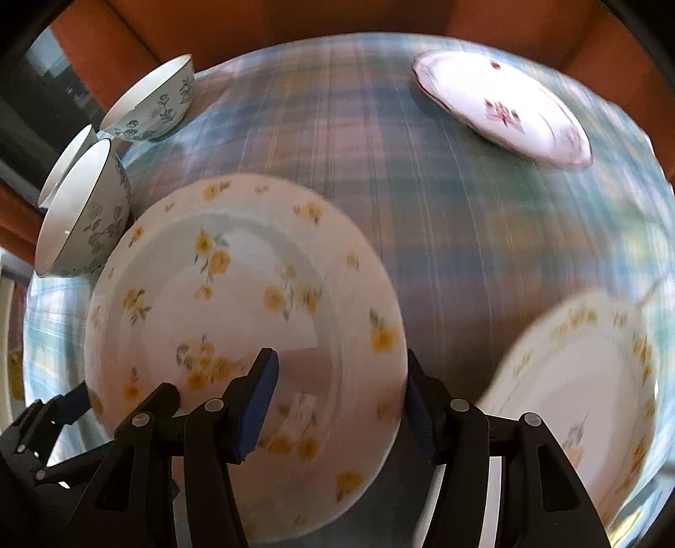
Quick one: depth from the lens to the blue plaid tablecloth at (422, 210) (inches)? 5.8 in
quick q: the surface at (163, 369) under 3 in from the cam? no
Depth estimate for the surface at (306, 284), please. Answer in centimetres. 11.4 cm
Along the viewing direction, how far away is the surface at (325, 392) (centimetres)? 10.3 cm
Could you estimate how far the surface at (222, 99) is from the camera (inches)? 8.4 in
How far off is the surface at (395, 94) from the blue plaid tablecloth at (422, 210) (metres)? 0.134 m
